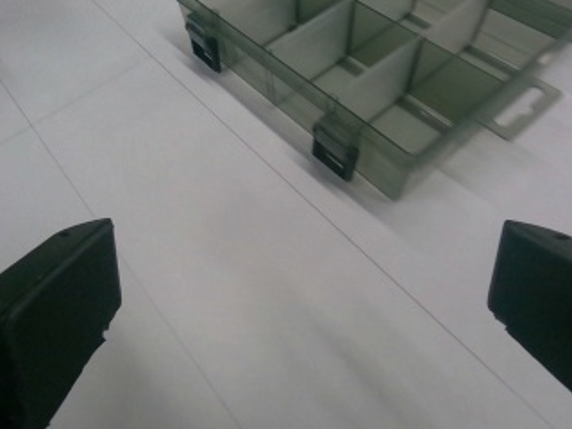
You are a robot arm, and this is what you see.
[request] Please determine whether the spot at pixel column 336, row 58 is closer to the camera than the spot at pixel column 158, row 18.
(A) Yes
(B) No
[reply] (A)
[request] Who is nearer to the camera, the spot at pixel column 449, row 197 or the spot at pixel column 467, row 404?
(A) the spot at pixel column 449, row 197
(B) the spot at pixel column 467, row 404
[reply] (B)
[request] What distance is there between the spot at pixel column 336, row 58 and the spot at pixel column 467, row 404?
(A) 201 mm
(B) 114 mm
[reply] (A)
[request] I need to know: is the spot at pixel column 218, row 288 over 100 mm from the camera?
(A) Yes
(B) No
[reply] (A)
[request] Report the depth value at the spot at pixel column 469, row 306.
(A) 177 mm
(B) 113 mm
(C) 277 mm
(D) 72 mm
[reply] (A)
[request] How far from the camera would you say the spot at pixel column 165, row 208 is?
(A) 113 mm
(B) 719 mm
(C) 209 mm
(D) 387 mm
[reply] (C)
